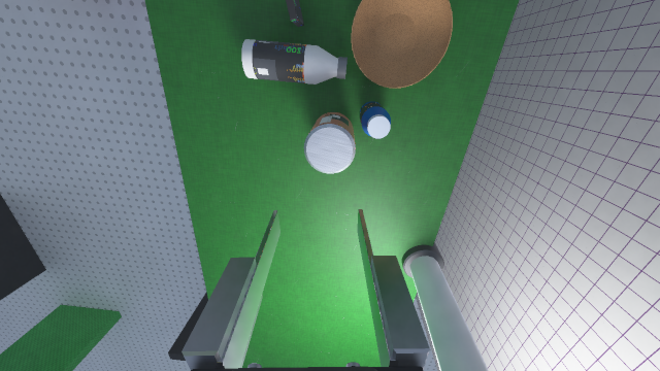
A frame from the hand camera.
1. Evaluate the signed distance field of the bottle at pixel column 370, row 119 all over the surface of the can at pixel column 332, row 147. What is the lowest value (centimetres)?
1.6 cm
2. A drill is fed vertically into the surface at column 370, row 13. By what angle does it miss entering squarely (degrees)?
39°
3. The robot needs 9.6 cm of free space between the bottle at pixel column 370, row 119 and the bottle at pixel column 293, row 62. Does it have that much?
No
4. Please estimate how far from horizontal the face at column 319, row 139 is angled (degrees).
0°
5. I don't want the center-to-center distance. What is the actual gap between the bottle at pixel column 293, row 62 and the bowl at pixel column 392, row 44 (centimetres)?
1.1 cm
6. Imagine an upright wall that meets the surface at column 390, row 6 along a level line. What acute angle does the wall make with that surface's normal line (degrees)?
32°
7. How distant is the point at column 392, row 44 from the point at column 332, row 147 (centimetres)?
19.2 cm
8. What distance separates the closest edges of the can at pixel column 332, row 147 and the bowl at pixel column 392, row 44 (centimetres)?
6.9 cm
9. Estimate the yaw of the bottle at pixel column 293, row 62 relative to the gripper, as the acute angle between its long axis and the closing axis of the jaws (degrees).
6°
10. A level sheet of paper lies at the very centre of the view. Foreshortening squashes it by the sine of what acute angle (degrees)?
64°
